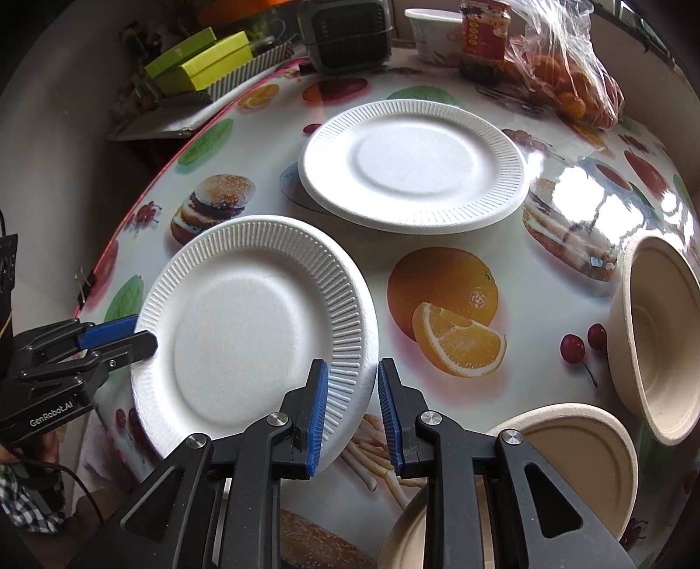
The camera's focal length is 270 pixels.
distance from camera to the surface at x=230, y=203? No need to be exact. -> In camera coordinates, the surface at x=230, y=203 has a depth of 0.21m.
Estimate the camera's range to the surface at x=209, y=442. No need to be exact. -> The distance between the lens and the surface at x=209, y=442 is 0.06m.
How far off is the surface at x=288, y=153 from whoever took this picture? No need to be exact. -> The camera is separated from the surface at x=288, y=153 by 0.22m.
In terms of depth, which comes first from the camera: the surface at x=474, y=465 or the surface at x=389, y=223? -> Weighing the surface at x=474, y=465 against the surface at x=389, y=223 for camera distance, the nearer is the surface at x=474, y=465.
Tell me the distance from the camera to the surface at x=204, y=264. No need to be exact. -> The estimated depth of the surface at x=204, y=264 from the camera is 0.16m.
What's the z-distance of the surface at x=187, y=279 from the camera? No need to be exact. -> The camera is separated from the surface at x=187, y=279 by 0.16m.
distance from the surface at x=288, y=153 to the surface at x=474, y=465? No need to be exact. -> As the crow flies, the surface at x=288, y=153 to the surface at x=474, y=465 is 0.26m.
